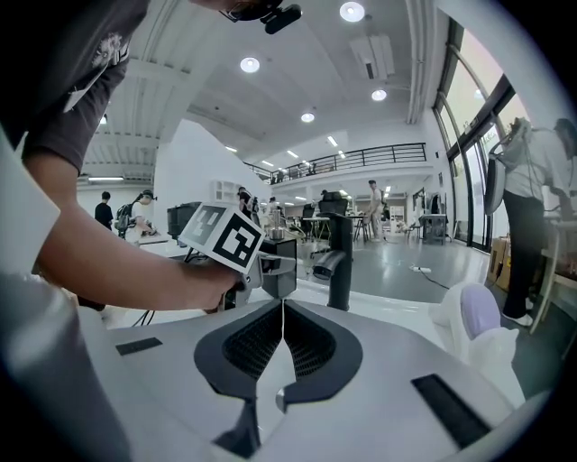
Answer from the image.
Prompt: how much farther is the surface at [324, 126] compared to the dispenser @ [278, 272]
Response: Roughly 4.93 meters farther from the camera.

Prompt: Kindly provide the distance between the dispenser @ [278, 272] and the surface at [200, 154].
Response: Somewhere around 4.18 meters.

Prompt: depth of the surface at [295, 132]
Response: About 5.80 meters from the camera.

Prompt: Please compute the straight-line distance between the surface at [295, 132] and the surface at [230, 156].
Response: Best guess: 3.84 meters.

